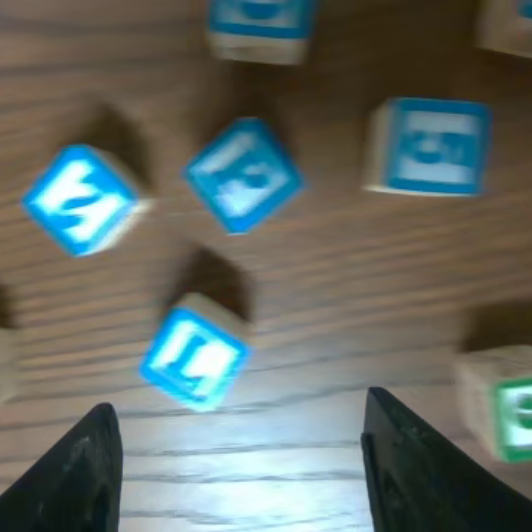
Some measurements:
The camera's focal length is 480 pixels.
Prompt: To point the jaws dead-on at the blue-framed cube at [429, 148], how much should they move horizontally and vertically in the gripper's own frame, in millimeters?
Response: 66 millimeters to the right, 40 millimeters up

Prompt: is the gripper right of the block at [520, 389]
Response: No

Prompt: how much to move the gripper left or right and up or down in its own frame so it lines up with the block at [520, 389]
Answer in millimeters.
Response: 101 millimeters to the right, 37 millimeters down

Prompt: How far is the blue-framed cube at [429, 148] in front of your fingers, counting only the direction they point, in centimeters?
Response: About 8.8 centimeters

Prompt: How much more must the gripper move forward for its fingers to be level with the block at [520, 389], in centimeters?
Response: About 6.1 centimeters

